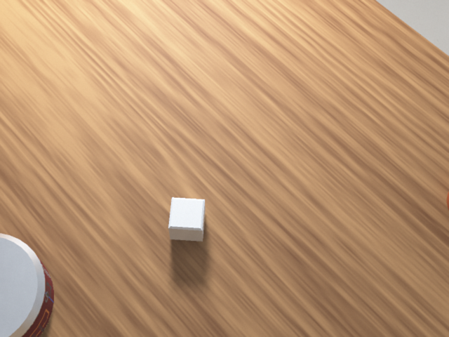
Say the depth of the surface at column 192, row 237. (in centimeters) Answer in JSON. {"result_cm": 45.5}
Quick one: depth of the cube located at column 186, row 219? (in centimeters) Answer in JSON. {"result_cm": 44.4}
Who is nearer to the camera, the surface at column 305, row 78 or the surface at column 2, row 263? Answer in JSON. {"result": "surface at column 2, row 263"}
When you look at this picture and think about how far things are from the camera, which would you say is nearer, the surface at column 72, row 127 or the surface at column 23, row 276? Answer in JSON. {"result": "surface at column 23, row 276"}
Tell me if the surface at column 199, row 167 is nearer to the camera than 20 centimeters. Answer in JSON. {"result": false}
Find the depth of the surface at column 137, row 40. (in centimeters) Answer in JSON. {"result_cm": 54.8}
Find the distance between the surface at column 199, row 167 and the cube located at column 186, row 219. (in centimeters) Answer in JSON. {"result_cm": 6.0}
